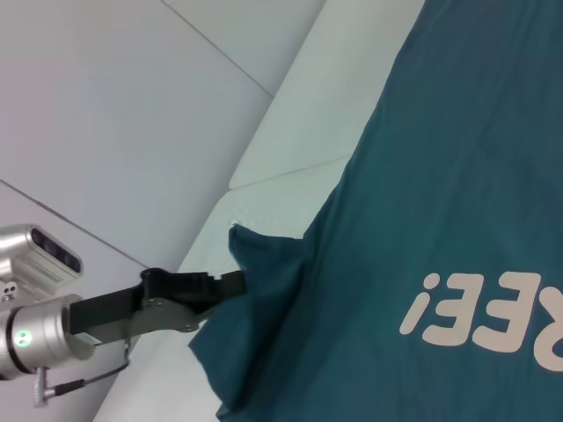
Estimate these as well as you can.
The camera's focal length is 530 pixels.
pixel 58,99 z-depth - 78.8 centimetres
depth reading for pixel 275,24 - 100.7 centimetres
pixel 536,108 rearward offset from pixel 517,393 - 11.9 centimetres
